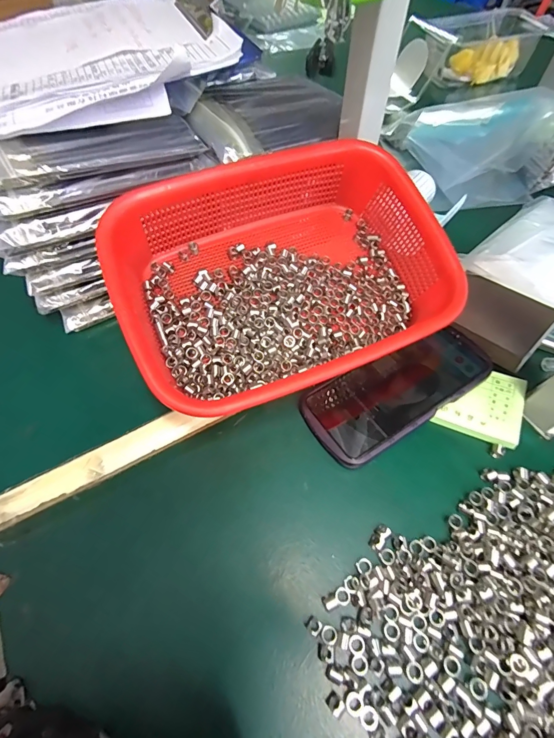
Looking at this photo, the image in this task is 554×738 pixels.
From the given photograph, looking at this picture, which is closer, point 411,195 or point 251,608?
point 251,608

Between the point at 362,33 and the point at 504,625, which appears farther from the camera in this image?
the point at 362,33

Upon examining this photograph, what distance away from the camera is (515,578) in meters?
0.255

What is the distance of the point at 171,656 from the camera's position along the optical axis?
258 mm

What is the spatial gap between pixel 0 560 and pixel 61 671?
0.289 feet

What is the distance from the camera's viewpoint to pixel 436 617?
0.826ft

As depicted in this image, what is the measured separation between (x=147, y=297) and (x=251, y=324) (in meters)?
0.102

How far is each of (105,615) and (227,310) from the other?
25.7cm

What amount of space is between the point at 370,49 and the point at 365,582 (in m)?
0.413

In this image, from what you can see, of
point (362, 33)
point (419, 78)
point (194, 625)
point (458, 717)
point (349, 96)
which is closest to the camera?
point (458, 717)

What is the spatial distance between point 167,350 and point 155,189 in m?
0.136

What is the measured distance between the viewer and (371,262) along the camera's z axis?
394 millimetres

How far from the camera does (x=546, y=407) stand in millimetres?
307

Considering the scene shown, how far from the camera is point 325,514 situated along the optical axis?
0.291 metres

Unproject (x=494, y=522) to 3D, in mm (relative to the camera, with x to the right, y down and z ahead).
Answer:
(164, 115, 282)

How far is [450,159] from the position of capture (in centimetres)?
52.4

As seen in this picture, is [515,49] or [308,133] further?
[515,49]

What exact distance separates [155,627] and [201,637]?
0.112ft

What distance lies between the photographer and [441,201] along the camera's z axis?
513 millimetres

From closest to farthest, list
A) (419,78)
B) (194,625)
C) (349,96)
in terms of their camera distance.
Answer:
(194,625), (349,96), (419,78)

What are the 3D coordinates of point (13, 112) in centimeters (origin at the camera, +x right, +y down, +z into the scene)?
(-20.7, -20.1, 29.3)

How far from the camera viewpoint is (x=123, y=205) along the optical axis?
1.008 feet

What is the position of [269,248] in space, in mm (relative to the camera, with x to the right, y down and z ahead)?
(-7, -122, 379)
